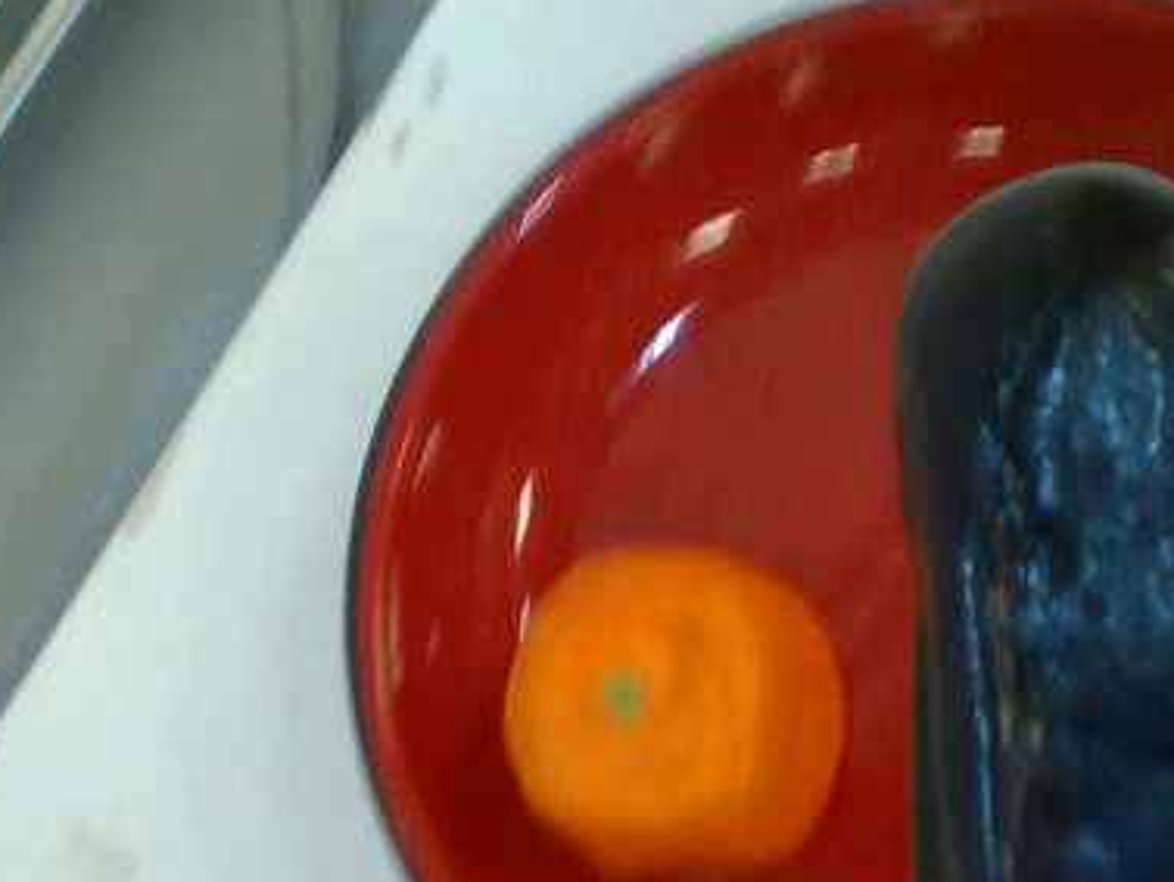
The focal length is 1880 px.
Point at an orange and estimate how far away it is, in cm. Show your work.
Pixel: (674, 699)
Endpoints: (504, 721), (843, 699)
Size in the image = sqrt((843 - 504)**2 + (721 - 699)**2) = 340 px
Real size ~ 6.5 cm
Distance from the camera = focal length * real size / size in the image = 1880 * 6.5 / 340 = 35.9 cm
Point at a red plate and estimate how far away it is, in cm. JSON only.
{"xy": [652, 363], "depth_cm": 39.8}
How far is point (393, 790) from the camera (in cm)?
34.6
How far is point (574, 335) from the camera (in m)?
0.393
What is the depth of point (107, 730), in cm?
40.5
